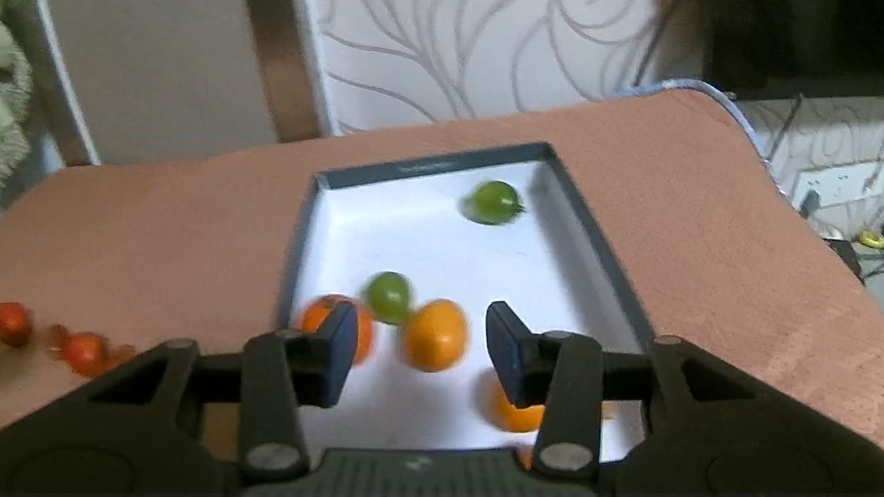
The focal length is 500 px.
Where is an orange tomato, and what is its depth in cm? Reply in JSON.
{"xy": [433, 334], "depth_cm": 23.4}
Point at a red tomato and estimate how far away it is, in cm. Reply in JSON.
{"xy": [11, 325], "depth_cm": 26.9}
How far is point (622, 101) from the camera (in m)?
0.518
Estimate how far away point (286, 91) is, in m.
0.530
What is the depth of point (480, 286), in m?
0.296
